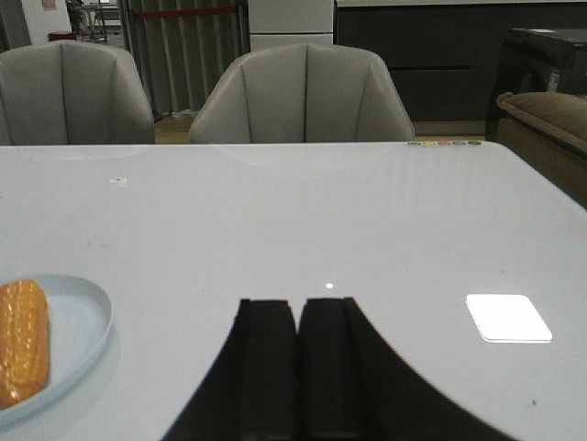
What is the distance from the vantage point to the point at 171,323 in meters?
0.407

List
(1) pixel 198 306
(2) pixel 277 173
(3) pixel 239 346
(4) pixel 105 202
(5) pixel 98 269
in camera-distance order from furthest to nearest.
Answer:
(2) pixel 277 173 → (4) pixel 105 202 → (5) pixel 98 269 → (1) pixel 198 306 → (3) pixel 239 346

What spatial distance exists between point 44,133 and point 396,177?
3.043 ft

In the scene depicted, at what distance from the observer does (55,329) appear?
1.330ft

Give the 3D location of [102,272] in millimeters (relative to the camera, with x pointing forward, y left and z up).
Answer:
(484, 201, -67)

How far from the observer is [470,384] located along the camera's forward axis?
0.340 m

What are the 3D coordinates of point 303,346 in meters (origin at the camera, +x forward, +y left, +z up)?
(0.096, -0.003, -0.029)

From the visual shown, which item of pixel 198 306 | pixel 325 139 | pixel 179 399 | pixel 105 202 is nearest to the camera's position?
pixel 179 399

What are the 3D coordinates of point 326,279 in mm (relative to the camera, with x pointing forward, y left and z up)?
(463, -37, -72)

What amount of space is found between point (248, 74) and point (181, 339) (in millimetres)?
754

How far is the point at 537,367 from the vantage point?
1.160ft

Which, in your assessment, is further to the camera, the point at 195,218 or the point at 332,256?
the point at 195,218

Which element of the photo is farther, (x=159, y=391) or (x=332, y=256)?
(x=332, y=256)

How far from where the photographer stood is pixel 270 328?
0.099 meters

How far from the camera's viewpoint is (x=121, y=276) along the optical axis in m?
0.478

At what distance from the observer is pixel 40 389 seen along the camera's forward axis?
33.0cm

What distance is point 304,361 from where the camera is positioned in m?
0.092

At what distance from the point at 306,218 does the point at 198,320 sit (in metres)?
0.226

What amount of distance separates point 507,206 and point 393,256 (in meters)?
0.216

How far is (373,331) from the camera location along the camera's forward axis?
97 millimetres

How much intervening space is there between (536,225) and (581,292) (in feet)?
0.457

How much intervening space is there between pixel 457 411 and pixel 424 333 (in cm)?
33.5

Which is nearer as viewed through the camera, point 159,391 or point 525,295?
point 159,391
